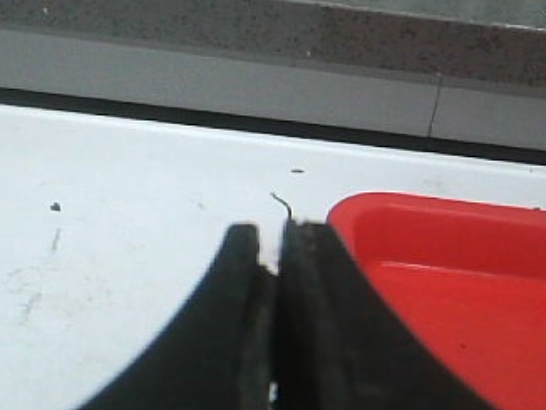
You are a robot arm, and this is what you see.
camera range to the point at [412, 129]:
55.2 cm
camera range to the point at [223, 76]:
53.2 cm
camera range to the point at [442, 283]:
42.8 cm
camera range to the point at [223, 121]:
55.3 cm
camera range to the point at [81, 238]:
42.6 cm
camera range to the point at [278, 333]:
10.9 cm
